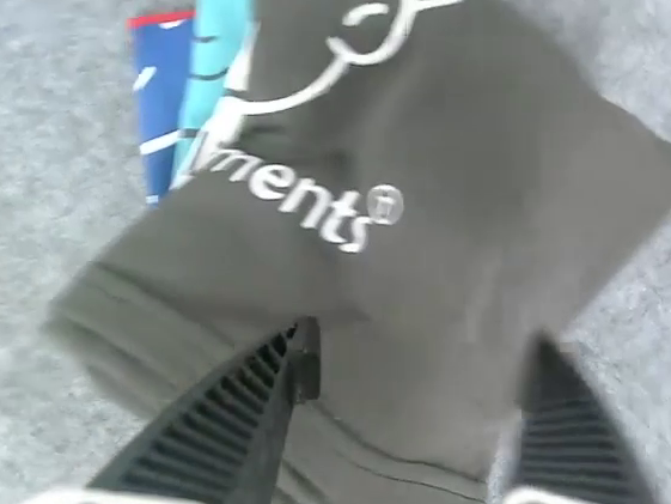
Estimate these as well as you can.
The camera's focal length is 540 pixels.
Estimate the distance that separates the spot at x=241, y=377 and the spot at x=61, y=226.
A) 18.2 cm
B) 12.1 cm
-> A)
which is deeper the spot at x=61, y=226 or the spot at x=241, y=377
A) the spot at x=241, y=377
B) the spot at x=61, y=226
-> B)
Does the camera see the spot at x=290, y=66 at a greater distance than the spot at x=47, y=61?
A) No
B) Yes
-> A)
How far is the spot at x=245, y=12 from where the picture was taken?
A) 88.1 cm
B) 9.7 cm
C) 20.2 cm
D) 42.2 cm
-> C)
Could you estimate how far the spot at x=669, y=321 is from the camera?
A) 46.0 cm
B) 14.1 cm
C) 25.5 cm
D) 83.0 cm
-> C)
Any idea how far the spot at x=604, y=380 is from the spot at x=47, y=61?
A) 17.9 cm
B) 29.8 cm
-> B)
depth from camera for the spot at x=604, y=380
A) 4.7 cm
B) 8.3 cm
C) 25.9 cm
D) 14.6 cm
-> C)
